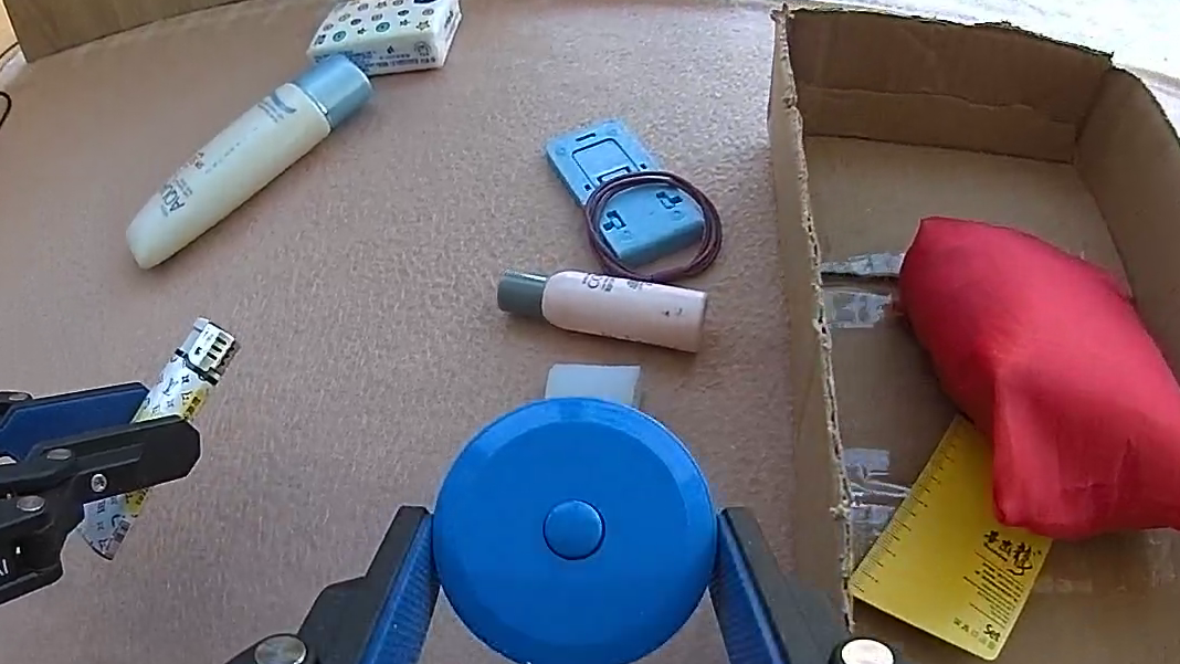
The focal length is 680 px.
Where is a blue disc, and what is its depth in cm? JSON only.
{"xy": [577, 516], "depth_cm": 10.4}
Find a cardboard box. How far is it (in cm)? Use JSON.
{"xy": [872, 92], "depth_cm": 24.9}
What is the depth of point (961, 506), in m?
0.17
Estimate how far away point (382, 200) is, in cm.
28.4
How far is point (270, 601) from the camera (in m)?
0.20
